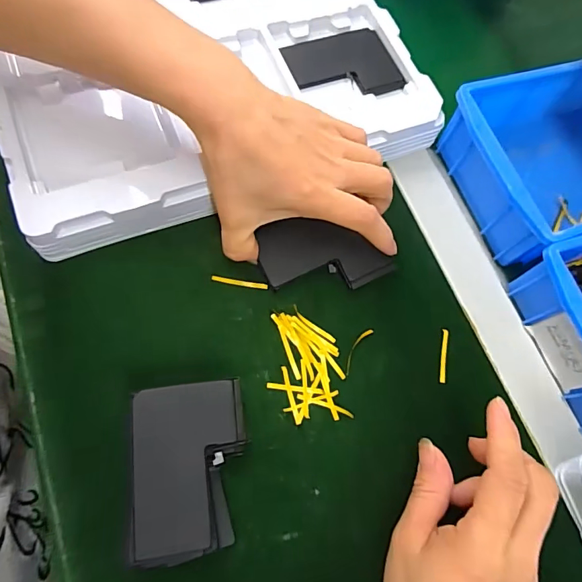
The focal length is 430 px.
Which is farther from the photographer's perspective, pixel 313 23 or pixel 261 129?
pixel 313 23

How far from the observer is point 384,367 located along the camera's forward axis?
0.304 m

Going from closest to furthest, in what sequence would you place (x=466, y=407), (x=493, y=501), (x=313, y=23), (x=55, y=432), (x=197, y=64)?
(x=493, y=501)
(x=197, y=64)
(x=55, y=432)
(x=466, y=407)
(x=313, y=23)

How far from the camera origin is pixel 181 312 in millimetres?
299

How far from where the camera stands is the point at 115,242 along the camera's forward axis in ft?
1.020

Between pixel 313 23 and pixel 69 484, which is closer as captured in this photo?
pixel 69 484

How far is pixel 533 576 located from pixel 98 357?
271 millimetres

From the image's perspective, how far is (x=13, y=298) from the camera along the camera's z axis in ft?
0.944

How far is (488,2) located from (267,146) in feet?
1.334

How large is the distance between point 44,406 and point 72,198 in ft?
0.438

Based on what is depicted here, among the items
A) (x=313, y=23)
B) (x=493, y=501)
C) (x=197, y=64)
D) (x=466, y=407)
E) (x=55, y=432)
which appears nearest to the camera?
(x=493, y=501)

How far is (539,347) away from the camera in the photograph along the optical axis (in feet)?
1.046

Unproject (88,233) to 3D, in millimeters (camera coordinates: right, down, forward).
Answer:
(-136, -39, 289)

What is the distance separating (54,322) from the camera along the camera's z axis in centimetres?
28.6

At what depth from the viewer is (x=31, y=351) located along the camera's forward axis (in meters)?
0.279

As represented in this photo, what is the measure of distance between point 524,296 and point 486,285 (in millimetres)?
28

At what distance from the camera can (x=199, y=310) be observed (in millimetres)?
301

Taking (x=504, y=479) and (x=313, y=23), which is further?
(x=313, y=23)

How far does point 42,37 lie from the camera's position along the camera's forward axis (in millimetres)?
243

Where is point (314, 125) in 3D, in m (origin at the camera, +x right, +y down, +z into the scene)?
(0.015, -0.105, 0.275)

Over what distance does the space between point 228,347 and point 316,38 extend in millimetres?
271

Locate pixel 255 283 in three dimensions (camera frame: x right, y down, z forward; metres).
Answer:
(-0.026, -0.005, 0.313)

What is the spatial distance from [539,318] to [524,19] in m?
0.381
